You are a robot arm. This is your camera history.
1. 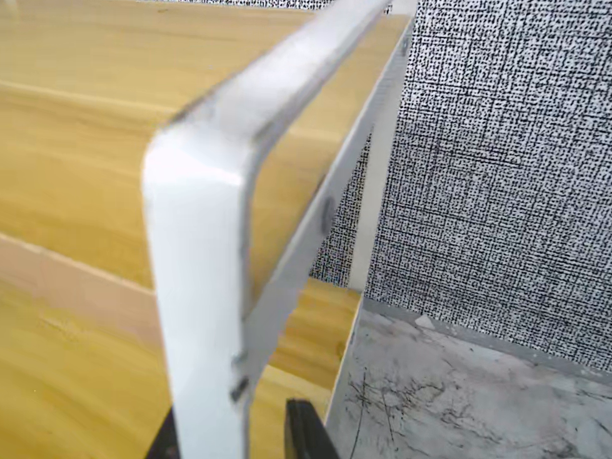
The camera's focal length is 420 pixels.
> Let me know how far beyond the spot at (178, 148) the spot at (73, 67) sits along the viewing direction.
95 mm
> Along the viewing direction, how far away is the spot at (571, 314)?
492 mm
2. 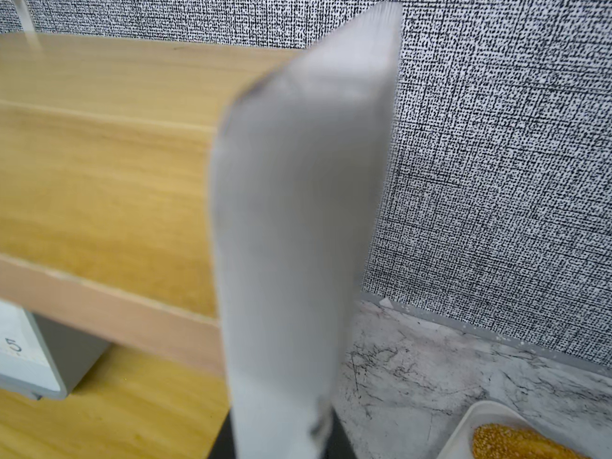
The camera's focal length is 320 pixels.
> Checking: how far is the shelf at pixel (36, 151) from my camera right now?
84 mm
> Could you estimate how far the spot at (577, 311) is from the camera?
438 mm
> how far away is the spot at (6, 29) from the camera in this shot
526 mm
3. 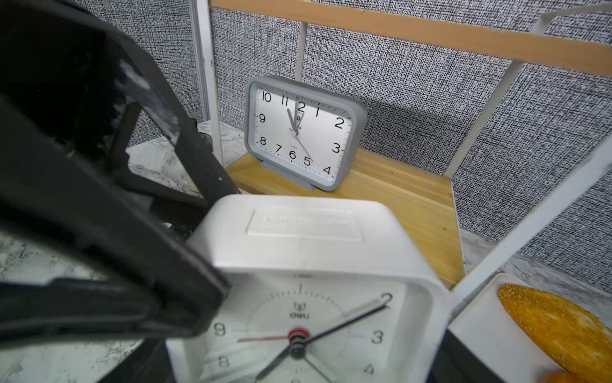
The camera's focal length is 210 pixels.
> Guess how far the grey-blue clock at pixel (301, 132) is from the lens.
263 mm
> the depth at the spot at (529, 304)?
332 mm
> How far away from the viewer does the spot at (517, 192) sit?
459 mm
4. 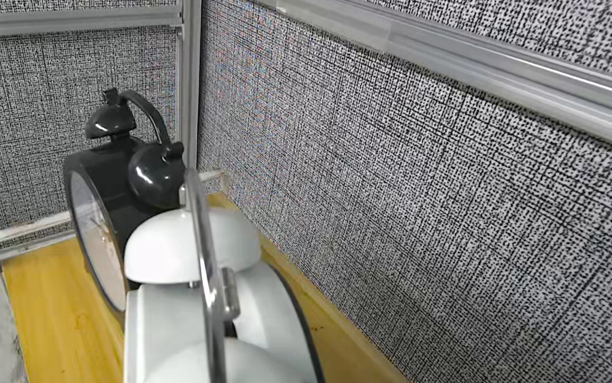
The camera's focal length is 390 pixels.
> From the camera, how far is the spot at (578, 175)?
372 mm
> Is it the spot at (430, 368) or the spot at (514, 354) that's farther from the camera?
the spot at (430, 368)
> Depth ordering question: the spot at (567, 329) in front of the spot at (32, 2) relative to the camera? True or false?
true
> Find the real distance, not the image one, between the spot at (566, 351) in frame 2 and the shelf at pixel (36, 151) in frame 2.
605 mm
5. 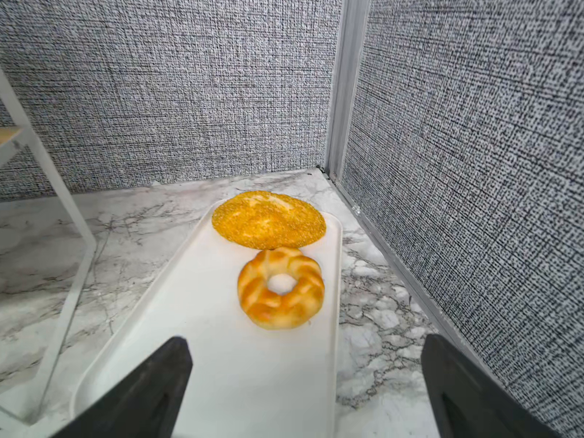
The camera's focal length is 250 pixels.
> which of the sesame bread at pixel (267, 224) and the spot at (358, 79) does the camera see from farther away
the spot at (358, 79)
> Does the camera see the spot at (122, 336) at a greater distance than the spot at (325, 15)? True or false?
false
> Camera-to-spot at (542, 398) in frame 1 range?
453 mm
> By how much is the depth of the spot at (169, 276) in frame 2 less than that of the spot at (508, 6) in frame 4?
322 mm
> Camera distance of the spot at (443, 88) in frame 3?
454 mm
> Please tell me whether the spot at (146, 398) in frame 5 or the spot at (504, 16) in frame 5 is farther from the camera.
the spot at (504, 16) in frame 5
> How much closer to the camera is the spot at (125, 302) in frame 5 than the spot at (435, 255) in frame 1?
205 mm
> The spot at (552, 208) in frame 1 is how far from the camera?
444 mm
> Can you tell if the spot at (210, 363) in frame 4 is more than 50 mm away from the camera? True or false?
true
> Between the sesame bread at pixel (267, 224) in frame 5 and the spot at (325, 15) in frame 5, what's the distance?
367 mm
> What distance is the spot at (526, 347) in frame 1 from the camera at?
517 mm
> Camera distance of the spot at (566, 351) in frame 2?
467 mm
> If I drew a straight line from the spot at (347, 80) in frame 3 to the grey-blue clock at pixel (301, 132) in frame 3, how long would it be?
361 mm
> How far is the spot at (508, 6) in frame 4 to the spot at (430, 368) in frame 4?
376 mm
